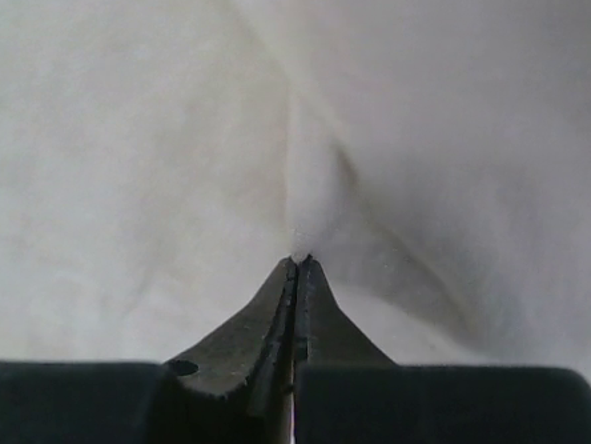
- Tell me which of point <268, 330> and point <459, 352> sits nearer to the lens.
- point <268, 330>
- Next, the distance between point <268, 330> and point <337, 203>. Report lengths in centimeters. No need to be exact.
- 7 centimetres
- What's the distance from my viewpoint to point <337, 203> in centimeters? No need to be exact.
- 16 centimetres
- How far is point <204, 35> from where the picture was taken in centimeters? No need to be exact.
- 14 centimetres
